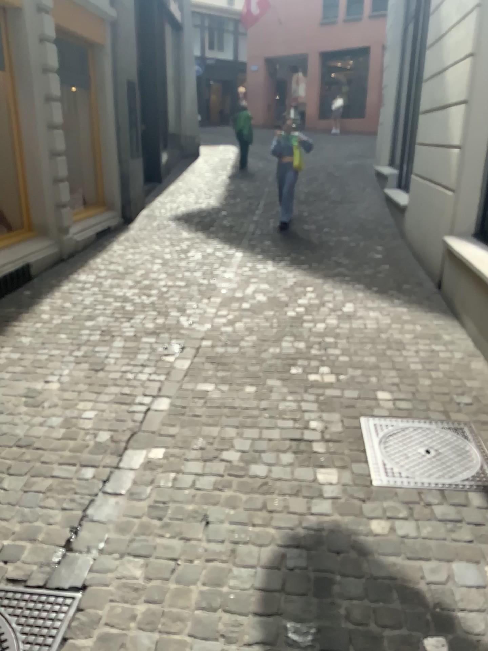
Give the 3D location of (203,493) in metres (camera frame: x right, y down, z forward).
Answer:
(-0.18, 0.78, 2.37)

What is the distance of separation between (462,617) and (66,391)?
7.90 feet

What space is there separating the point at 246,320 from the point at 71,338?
1410mm

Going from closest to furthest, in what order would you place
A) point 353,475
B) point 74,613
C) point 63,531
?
point 74,613
point 63,531
point 353,475

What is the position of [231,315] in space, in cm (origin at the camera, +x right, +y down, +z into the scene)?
(-10, -3, 458)

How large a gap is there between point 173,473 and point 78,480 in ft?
1.42

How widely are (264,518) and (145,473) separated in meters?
0.64

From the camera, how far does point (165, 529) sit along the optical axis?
216 centimetres

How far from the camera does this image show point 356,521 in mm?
2186

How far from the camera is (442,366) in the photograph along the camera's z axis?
11.6ft

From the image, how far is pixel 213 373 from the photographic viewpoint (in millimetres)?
3512

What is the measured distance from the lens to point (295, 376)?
3471 millimetres

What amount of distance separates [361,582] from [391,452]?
0.86 metres

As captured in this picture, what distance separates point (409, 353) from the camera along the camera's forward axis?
3744 millimetres

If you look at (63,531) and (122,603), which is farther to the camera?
(63,531)

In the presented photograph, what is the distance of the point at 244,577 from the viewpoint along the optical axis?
1.92 metres

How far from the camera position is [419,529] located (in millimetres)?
2137

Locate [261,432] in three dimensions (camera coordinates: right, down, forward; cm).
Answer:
(10, 61, 284)

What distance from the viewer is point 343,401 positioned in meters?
3.14

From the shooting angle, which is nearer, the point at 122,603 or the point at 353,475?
the point at 122,603

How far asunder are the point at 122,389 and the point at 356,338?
1.80m

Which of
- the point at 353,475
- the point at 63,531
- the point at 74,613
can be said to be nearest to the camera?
the point at 74,613
